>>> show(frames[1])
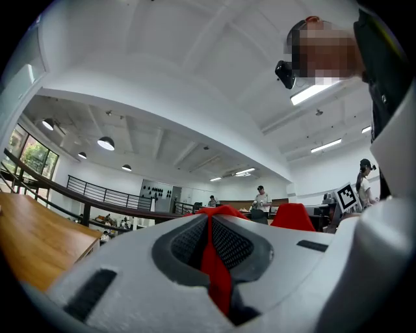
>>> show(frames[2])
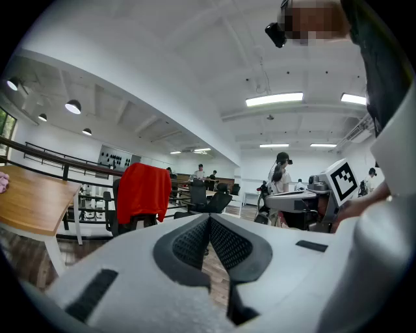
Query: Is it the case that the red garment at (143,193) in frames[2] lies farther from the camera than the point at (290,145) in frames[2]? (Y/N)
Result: N.
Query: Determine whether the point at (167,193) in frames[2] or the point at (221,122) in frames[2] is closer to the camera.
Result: The point at (167,193) in frames[2].
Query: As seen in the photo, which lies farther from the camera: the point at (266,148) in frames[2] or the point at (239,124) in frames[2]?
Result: The point at (266,148) in frames[2].
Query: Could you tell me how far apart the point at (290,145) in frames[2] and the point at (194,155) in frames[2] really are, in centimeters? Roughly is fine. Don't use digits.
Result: Six hundred twenty centimetres.
